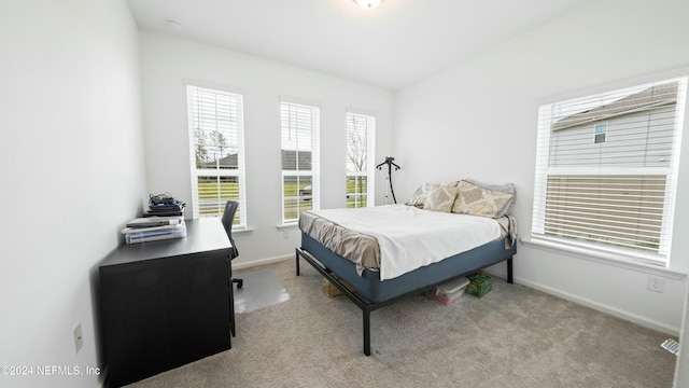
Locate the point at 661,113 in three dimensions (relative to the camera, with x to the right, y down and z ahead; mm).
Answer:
(2592, -656, 1953)

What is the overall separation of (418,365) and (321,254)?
3.98ft

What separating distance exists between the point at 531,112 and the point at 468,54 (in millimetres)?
1125

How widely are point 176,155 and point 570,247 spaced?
4400 millimetres

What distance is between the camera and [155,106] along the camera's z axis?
270cm

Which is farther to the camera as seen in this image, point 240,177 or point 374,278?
point 240,177

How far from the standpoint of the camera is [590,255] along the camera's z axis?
7.43 ft

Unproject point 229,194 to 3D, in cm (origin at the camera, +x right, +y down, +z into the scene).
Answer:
(-153, 1, 318)

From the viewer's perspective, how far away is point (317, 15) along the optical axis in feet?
7.75

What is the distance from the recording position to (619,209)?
2.17 meters

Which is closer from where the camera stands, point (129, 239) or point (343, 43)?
point (129, 239)

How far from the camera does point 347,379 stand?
1.46 metres

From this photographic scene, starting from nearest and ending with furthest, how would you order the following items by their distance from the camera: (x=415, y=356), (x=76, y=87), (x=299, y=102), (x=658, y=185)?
(x=76, y=87) → (x=415, y=356) → (x=658, y=185) → (x=299, y=102)

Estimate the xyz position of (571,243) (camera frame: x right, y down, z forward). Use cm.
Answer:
(231, 50, 243)

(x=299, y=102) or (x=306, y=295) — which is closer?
(x=306, y=295)

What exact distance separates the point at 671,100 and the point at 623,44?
601 mm

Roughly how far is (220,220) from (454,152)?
3.20 metres

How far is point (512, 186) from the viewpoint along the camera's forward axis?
2.78m

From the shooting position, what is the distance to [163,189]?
2.80 metres

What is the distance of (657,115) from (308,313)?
133 inches

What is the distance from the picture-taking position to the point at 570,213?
8.08 feet

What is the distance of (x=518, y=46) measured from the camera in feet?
8.91

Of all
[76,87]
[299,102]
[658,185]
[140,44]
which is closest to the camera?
[76,87]
